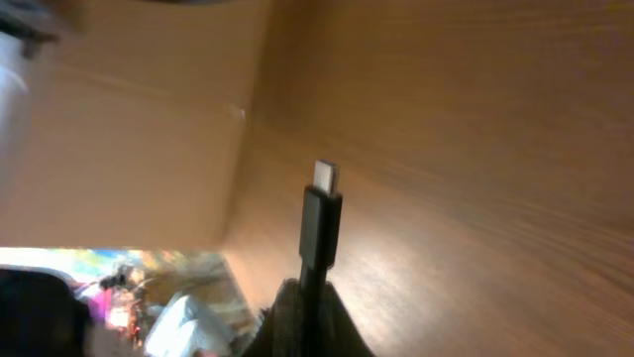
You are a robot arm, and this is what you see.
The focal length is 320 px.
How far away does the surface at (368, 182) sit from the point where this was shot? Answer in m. 0.418 m
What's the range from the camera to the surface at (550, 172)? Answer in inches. 9.6 in
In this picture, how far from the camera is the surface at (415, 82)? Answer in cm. 36.9 cm
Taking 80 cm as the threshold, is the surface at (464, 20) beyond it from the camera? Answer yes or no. no
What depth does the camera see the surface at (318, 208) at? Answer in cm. 8.9 cm
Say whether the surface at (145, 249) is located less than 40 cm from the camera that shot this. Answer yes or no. no
